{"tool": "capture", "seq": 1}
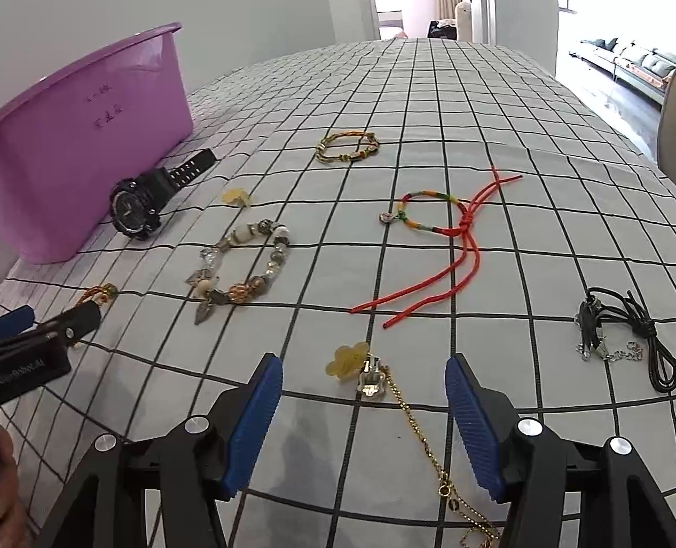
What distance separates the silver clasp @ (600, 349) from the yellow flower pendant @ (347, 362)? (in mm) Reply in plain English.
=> Between the silver clasp @ (600, 349) and the yellow flower pendant @ (347, 362), the distance is 117 mm.
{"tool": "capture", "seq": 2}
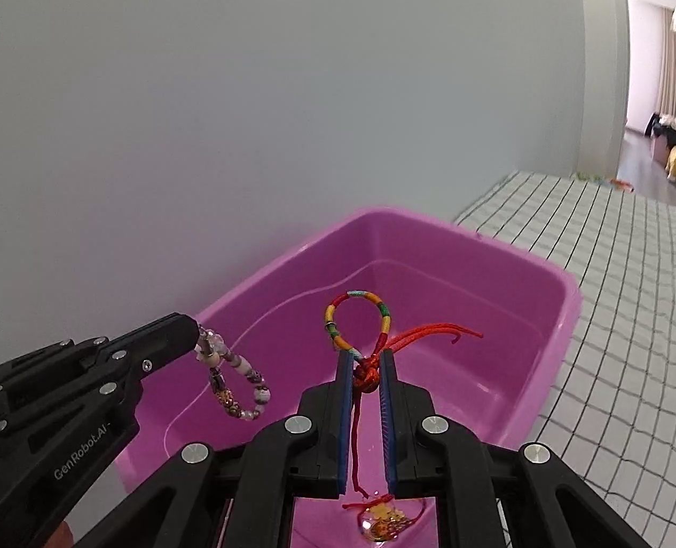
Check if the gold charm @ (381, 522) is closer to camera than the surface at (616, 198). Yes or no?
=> Yes.
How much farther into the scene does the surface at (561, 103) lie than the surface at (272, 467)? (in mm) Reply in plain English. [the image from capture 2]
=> The surface at (561, 103) is farther from the camera than the surface at (272, 467) by 864 mm.
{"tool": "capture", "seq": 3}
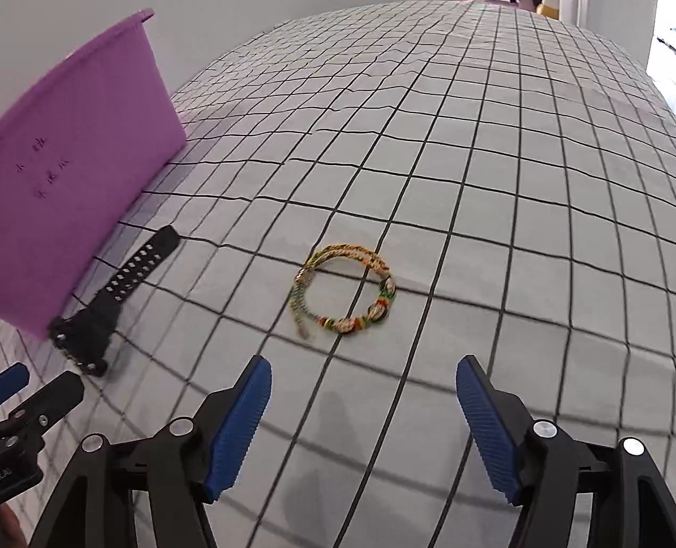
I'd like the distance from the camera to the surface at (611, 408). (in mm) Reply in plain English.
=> In camera coordinates, the surface at (611, 408) has a depth of 106 mm.
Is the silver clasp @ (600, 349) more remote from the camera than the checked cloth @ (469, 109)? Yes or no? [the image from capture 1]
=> No.
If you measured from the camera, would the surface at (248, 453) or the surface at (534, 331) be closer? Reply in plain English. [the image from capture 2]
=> Of the surface at (248, 453) and the surface at (534, 331), the shallower in depth is the surface at (248, 453).
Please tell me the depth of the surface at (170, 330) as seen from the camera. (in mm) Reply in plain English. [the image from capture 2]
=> The camera sees the surface at (170, 330) at a depth of 138 mm.
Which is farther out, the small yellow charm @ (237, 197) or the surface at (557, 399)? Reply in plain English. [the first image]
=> Of the small yellow charm @ (237, 197) and the surface at (557, 399), the more distant from the viewpoint is the small yellow charm @ (237, 197).
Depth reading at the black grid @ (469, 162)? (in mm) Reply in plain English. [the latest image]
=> The estimated depth of the black grid @ (469, 162) from the camera is 218 mm.
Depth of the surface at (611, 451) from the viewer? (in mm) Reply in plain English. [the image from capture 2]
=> In camera coordinates, the surface at (611, 451) has a depth of 232 mm.
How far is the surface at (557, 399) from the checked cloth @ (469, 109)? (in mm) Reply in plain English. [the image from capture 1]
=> The Euclidean distance from the surface at (557, 399) to the checked cloth @ (469, 109) measures 331 mm.
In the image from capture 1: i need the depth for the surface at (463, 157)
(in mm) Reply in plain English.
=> The camera sees the surface at (463, 157) at a depth of 242 mm.
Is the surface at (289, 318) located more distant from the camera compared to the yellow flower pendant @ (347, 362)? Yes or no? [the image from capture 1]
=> Yes.
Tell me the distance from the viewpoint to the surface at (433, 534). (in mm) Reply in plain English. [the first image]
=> From where the picture was taken, the surface at (433, 534) is about 84 mm away.
